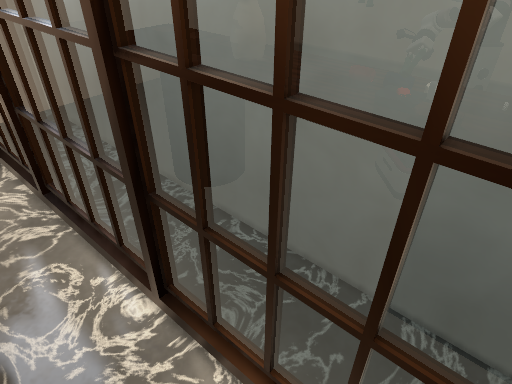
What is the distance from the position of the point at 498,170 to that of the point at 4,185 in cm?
260.5

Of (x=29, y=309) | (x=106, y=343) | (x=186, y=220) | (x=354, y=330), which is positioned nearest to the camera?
(x=354, y=330)

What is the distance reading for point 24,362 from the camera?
1.319 m

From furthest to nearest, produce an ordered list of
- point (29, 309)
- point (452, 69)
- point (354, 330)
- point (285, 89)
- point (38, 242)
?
point (38, 242), point (29, 309), point (354, 330), point (285, 89), point (452, 69)

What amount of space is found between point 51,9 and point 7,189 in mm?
1592

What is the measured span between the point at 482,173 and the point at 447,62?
145mm

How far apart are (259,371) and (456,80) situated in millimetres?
1094

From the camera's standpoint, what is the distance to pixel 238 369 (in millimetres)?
1211

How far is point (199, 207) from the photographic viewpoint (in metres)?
0.965

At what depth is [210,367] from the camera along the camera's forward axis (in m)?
1.308

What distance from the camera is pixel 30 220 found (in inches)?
77.81

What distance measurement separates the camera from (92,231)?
1772 mm

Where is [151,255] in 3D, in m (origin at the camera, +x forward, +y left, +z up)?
(1.312, 0.381, -0.232)

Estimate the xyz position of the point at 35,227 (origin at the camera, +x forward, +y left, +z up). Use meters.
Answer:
(1.929, 1.183, -0.191)

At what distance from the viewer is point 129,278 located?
1598mm

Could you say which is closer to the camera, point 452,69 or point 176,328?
point 452,69

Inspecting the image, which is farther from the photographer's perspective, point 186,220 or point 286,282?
point 186,220

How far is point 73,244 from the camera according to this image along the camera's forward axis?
182.5 cm

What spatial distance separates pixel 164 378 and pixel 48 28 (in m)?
1.214

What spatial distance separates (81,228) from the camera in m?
1.789

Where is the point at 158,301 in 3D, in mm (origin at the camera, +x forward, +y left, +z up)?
(1466, 398, -446)

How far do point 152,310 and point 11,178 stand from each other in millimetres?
1517

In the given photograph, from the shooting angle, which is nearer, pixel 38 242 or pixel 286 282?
pixel 286 282
